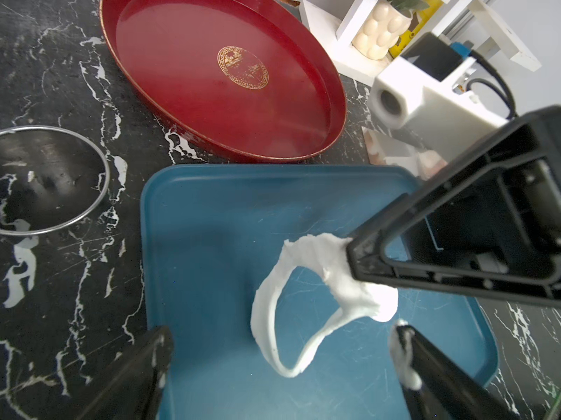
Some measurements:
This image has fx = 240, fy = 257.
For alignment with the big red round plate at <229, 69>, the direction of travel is left.
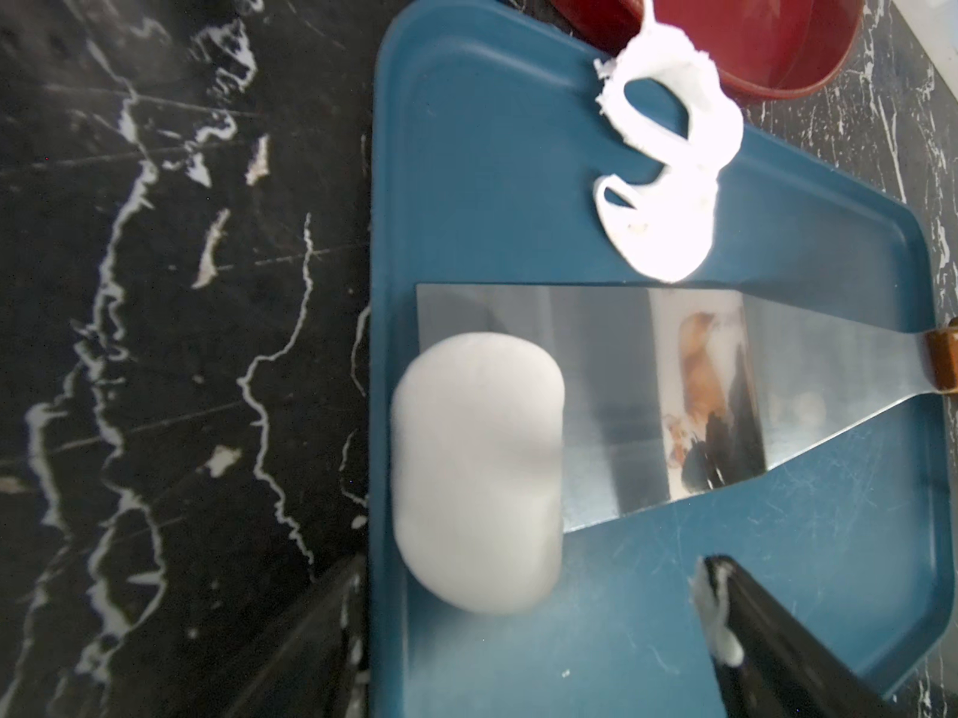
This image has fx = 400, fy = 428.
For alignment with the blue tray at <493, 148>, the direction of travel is left.
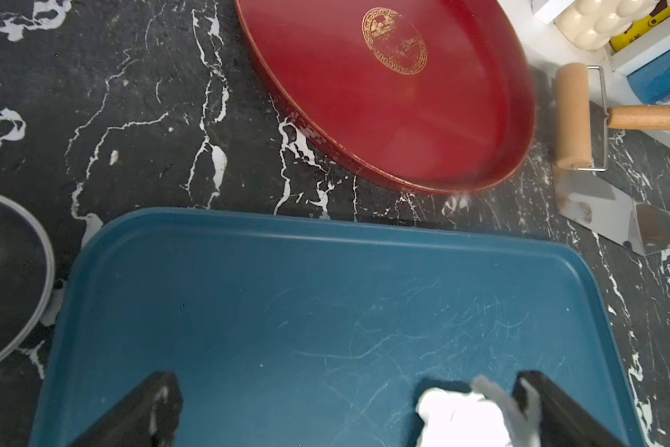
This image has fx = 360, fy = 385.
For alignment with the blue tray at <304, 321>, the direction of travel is left.
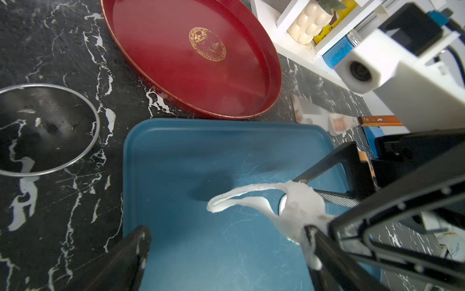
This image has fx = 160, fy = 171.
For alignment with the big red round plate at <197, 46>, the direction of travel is left.
